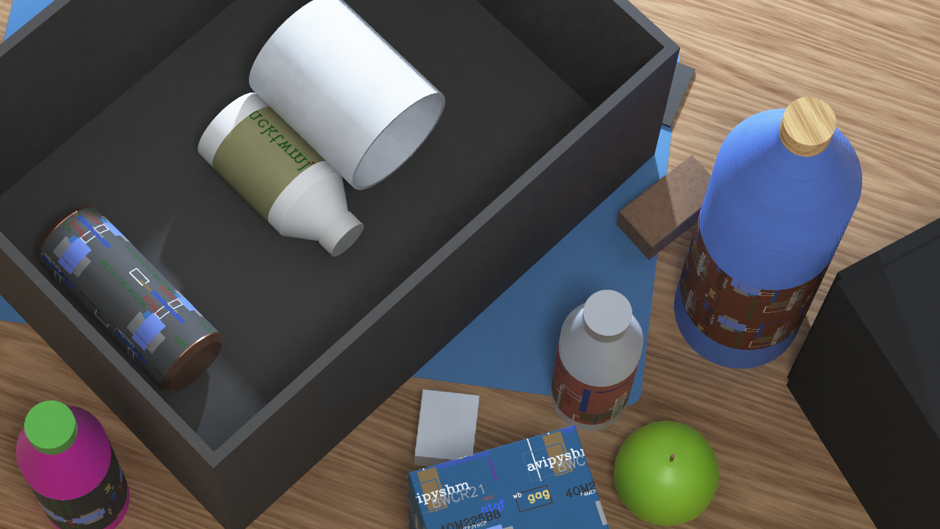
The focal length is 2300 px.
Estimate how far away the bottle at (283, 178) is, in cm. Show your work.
Physical span ≈ 12.7 cm
Edge pixels: (218, 114), (351, 245)
Span in the image = √((351 − 218)² + (245 − 114)²) = 187 px
Depth = focal length × physical span ÷ span in the image = 2300 × 12.7 ÷ 187 = 156.2 cm
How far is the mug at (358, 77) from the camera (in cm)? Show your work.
Physical span ≈ 8.6 cm
Edge pixels: (301, 136), (390, 45)
Span in the image = √((390 − 301)² + (136 − 45)²) = 127 px
Depth = focal length × physical span ÷ span in the image = 2300 × 8.6 ÷ 127 = 155.7 cm
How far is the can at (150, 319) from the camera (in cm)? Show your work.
Physical span ≈ 14.0 cm
Edge pixels: (55, 223), (202, 372)
Span in the image = √((202 − 55)² + (372 − 223)²) = 209 px
Depth = focal length × physical span ÷ span in the image = 2300 × 14.0 ÷ 209 = 154.1 cm
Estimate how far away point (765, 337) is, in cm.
151.4
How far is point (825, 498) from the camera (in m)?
1.541
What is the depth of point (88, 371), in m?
1.500
